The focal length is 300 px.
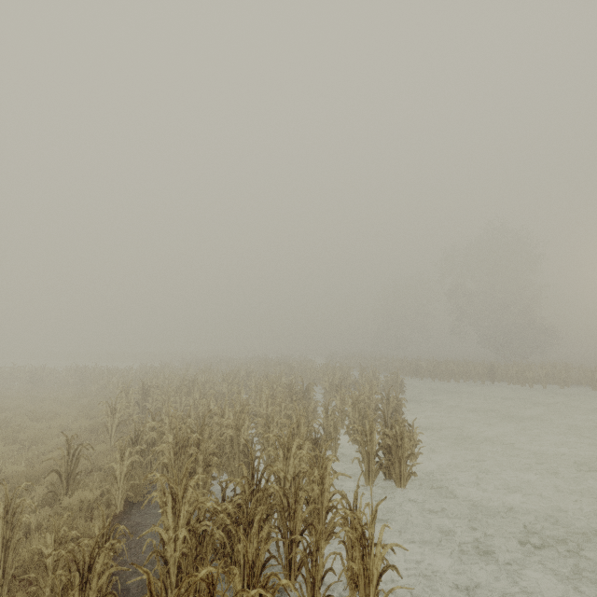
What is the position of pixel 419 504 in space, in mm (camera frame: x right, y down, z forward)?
(2921, 4974, 7219)

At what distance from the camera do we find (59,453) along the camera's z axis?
9.38 m

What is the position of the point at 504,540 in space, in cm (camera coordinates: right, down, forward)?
(411, 483, 596)

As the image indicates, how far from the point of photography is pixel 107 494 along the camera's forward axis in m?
6.43

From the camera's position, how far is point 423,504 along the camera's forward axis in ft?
23.7

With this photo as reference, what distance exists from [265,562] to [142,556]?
268 cm

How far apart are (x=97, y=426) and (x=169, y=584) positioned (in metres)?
10.3

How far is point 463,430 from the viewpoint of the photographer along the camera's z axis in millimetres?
12984

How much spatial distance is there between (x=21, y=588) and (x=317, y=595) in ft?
14.7

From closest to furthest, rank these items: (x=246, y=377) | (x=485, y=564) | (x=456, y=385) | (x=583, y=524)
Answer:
(x=485, y=564) < (x=583, y=524) < (x=246, y=377) < (x=456, y=385)

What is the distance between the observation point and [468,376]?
2666 centimetres

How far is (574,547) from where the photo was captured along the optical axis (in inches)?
229

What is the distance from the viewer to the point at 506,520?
6.61m

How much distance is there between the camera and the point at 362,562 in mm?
3986

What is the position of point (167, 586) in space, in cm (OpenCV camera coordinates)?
(-184, 404, 419)

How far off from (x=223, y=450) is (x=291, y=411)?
10.5ft

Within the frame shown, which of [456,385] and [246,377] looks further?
[456,385]

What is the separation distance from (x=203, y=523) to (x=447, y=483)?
7.18 meters

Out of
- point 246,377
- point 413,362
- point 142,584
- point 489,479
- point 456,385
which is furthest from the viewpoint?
point 413,362

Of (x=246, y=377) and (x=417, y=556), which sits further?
(x=246, y=377)

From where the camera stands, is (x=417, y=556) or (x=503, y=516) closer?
(x=417, y=556)

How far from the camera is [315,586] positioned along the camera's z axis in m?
4.08
